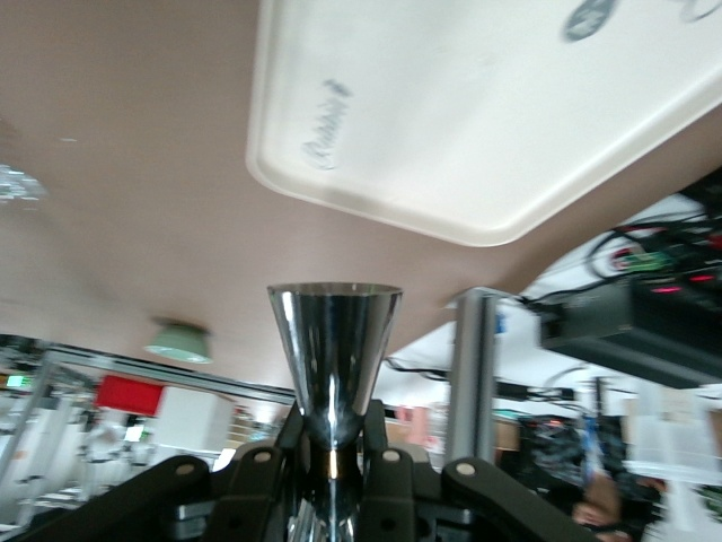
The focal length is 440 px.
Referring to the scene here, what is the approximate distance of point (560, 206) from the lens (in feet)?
1.029

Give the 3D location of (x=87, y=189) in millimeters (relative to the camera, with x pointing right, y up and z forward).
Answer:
(-271, 85, 424)

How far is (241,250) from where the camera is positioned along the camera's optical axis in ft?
1.648

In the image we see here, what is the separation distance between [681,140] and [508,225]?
13.4 centimetres

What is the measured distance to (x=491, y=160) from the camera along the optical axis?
11.64 inches

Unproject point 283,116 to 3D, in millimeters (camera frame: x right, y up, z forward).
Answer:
(-53, 104, 284)

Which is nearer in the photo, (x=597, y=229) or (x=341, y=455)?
(x=341, y=455)

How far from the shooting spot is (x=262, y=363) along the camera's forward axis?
1.191 metres

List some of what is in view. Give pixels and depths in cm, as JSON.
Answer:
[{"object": "shiny metal cone-shaped measuring cup", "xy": [333, 360], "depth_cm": 12.7}]

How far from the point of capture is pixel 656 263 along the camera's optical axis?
36.0 cm

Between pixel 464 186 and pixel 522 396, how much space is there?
2.758 feet

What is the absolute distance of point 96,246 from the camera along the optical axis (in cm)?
56.5

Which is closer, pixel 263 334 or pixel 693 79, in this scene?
pixel 693 79

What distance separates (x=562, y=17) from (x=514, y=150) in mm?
93

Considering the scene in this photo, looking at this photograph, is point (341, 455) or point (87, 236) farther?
point (87, 236)

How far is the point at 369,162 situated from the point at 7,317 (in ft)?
4.202

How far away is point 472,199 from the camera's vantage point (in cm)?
34.0

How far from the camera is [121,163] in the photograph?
371 mm
